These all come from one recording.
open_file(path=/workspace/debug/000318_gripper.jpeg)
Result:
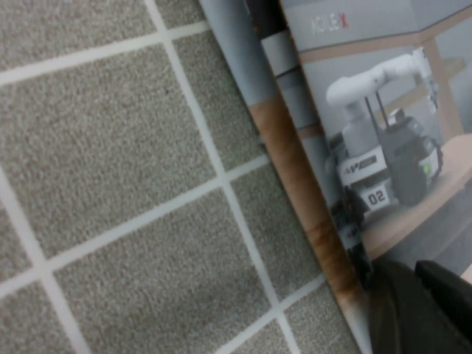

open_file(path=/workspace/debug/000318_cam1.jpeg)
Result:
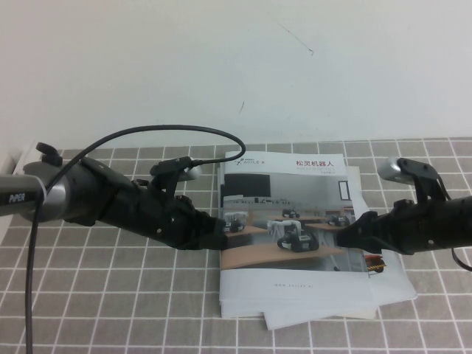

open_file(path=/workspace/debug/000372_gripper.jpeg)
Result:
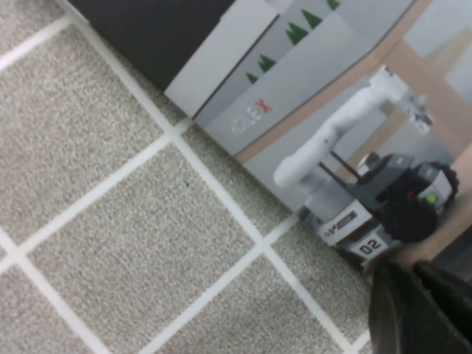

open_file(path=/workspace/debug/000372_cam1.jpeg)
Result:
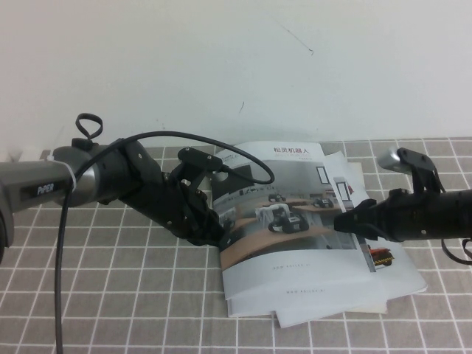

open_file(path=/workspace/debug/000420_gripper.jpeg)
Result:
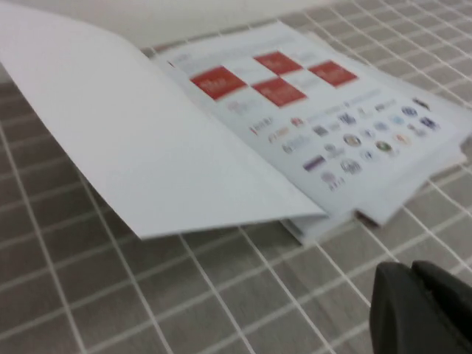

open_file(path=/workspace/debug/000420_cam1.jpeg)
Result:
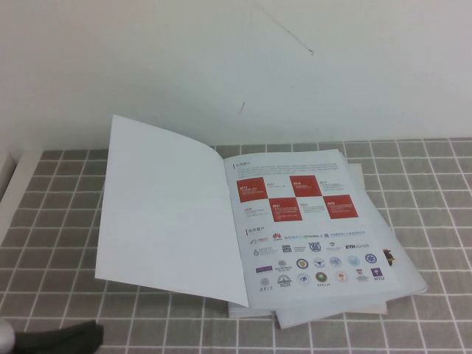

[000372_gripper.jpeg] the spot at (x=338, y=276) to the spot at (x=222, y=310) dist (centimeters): 3
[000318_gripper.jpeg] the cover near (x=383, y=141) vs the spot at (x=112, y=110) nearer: spot at (x=112, y=110)
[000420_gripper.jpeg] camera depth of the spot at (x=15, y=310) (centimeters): 28
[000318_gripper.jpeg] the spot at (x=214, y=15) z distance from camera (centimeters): 12
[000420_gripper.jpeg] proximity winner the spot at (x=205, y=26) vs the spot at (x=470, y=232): spot at (x=470, y=232)
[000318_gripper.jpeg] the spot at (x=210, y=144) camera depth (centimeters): 12
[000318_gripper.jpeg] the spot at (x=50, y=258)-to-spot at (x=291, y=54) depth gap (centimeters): 4
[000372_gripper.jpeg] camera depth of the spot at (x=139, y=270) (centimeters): 11
